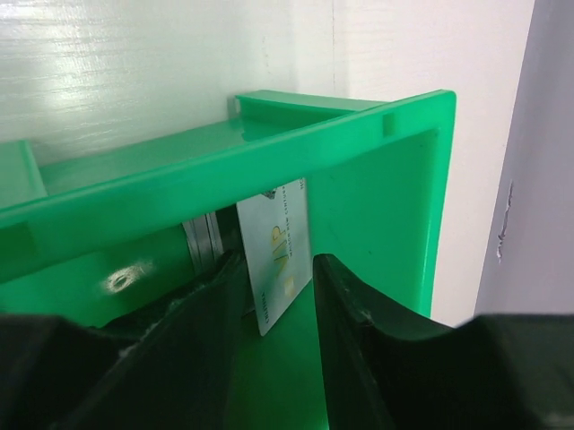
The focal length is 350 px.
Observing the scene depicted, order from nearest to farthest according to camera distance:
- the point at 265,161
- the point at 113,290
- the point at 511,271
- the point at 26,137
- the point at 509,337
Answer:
the point at 509,337 → the point at 265,161 → the point at 26,137 → the point at 113,290 → the point at 511,271

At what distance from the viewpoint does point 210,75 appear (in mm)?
144

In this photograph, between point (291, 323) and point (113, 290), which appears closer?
point (113, 290)

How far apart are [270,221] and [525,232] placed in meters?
0.369

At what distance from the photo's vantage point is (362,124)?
9.4cm

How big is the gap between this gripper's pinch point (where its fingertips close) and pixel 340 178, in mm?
43

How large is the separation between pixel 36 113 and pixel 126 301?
80 millimetres

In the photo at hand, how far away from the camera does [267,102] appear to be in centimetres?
13.4

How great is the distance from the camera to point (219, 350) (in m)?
0.092

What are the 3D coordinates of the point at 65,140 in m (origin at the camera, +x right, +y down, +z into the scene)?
(-0.076, -0.025, 0.120)

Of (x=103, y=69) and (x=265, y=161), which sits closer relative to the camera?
(x=265, y=161)

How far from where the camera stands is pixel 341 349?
0.084m

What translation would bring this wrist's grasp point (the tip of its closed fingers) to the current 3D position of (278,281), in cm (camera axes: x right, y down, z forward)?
(-0.1, 1.5, 2.3)

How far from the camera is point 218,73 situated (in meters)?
0.146

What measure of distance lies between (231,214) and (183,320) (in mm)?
88

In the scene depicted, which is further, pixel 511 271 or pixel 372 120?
pixel 511 271

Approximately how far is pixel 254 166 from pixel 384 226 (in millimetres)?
85

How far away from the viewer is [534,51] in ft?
1.051

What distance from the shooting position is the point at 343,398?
0.081m

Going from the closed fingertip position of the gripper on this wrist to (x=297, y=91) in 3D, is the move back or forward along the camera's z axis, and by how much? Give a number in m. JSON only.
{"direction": "forward", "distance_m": 0.024}

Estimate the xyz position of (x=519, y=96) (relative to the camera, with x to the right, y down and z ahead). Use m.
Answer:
(0.226, -0.112, 0.335)

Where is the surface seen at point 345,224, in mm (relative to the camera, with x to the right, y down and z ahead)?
(28, 6, 164)

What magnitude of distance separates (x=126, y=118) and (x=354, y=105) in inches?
3.25

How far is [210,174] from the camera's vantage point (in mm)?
72

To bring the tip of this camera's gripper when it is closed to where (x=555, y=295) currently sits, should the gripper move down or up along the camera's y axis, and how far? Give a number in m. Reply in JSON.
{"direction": "down", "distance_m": 0.074}

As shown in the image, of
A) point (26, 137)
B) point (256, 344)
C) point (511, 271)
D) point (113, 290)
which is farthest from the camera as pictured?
point (511, 271)

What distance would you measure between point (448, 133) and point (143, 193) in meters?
0.101
